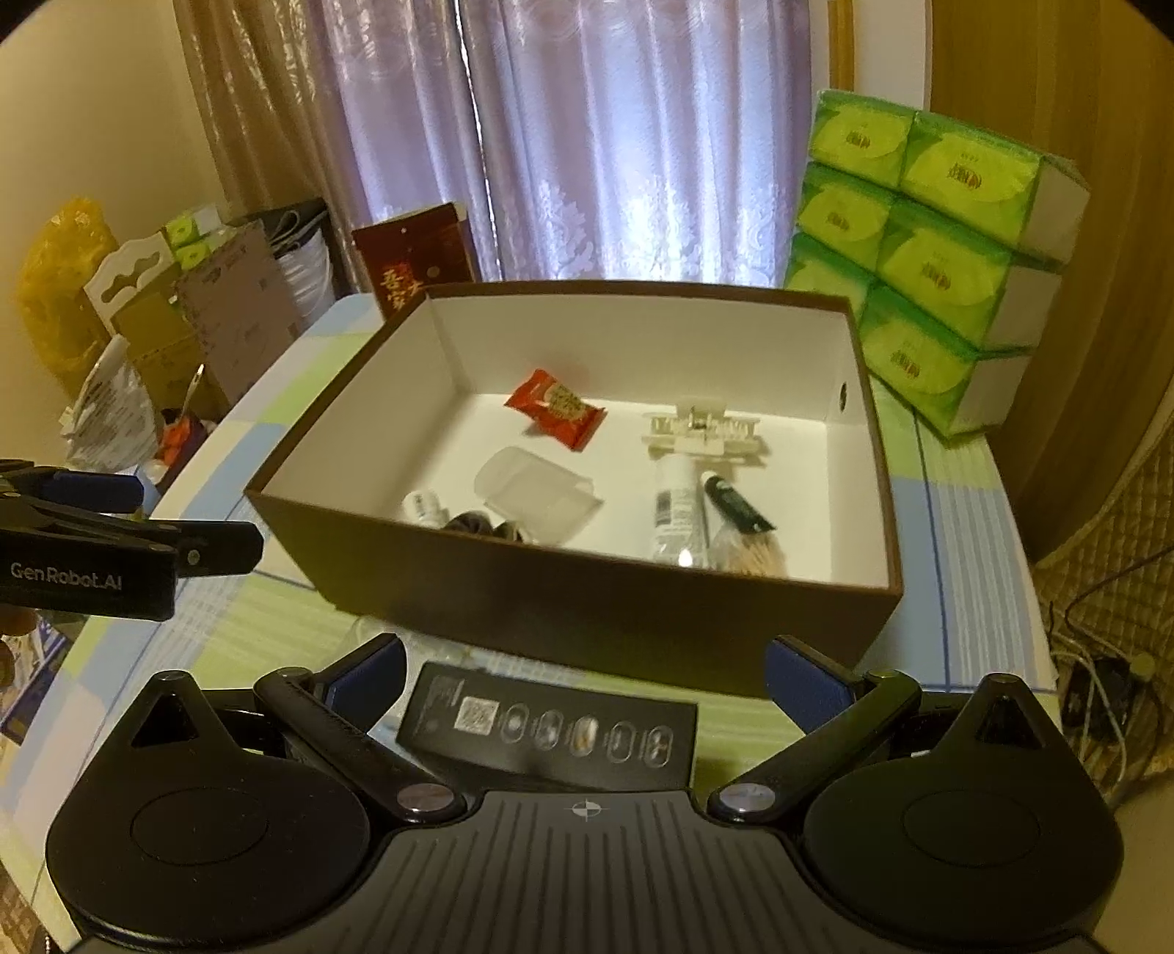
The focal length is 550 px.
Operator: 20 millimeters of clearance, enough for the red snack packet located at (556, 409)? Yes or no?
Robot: no
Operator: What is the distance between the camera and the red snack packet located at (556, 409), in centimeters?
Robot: 42.7 centimeters
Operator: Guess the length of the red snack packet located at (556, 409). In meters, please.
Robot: 0.070 meters
